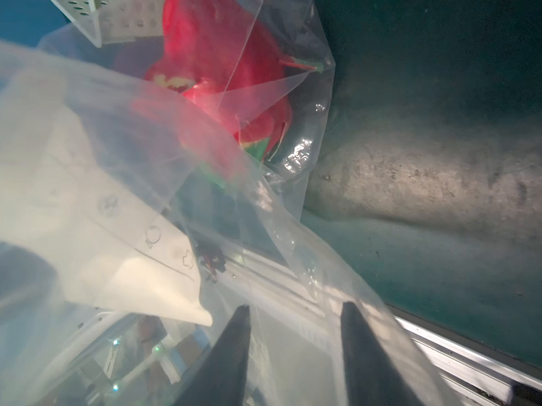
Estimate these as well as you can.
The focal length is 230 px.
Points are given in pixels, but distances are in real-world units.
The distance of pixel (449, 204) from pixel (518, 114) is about 6 centimetres.
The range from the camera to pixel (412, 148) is 15 centimetres.
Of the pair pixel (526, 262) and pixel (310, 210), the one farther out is pixel (310, 210).
